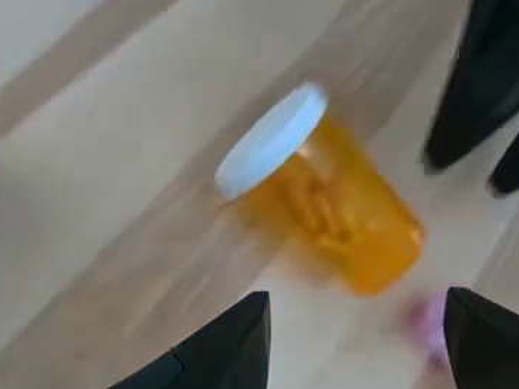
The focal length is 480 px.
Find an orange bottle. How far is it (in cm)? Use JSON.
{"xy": [322, 194], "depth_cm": 16.2}
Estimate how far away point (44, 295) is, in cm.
13.8
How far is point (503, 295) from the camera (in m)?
0.23
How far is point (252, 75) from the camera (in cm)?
17.7
